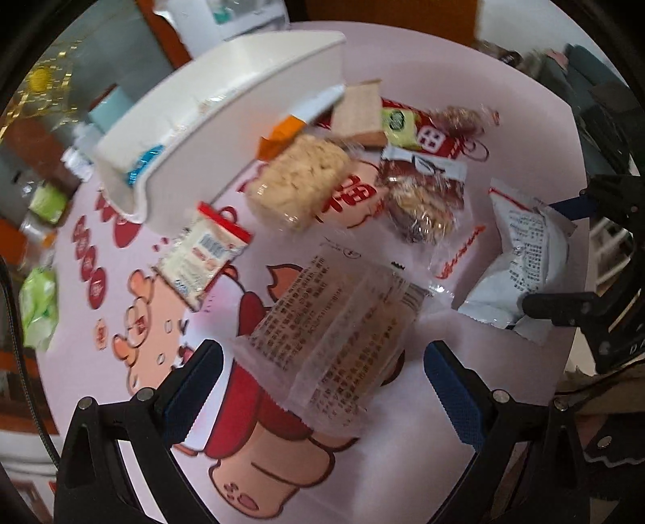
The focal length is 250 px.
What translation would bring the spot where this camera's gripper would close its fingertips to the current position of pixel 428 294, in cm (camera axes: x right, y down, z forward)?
(6.9, -2.1, 1.6)

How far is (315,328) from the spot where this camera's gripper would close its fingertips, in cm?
0.7

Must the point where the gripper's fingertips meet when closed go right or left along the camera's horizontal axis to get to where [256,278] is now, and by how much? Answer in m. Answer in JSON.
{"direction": "left", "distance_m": 0.050}

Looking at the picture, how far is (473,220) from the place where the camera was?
17.9cm

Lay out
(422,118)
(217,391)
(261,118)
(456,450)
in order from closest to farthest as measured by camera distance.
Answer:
(456,450)
(217,391)
(261,118)
(422,118)

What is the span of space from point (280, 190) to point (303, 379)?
0.444 ft

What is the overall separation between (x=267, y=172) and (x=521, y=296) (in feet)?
0.680

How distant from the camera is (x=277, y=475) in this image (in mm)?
136

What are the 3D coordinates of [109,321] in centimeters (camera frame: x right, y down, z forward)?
(-24.3, 5.5, 20.4)

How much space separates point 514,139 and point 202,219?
36.9cm

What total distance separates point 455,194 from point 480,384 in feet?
0.545

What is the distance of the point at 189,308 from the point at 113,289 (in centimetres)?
13.6

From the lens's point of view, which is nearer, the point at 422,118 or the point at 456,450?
the point at 456,450

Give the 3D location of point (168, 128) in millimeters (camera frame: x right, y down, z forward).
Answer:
(-247, -236, 298)

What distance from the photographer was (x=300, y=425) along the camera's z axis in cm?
14.9

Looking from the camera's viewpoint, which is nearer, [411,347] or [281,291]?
[411,347]

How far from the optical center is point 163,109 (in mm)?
268

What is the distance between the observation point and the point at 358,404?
11.2cm

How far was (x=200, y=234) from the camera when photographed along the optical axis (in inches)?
7.62

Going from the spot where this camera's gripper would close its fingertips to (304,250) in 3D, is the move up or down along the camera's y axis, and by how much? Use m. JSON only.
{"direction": "up", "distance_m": 0.053}

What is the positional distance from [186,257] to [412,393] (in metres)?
0.204

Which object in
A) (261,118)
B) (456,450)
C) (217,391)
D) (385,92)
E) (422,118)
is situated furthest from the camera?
(385,92)

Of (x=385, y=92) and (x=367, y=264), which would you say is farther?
(x=385, y=92)

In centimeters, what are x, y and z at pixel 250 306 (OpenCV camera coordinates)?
(-5.3, 2.5, 18.4)

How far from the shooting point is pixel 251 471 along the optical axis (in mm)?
139

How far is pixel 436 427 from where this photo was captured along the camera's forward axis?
5.26 inches

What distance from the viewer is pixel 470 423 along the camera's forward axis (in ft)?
0.200
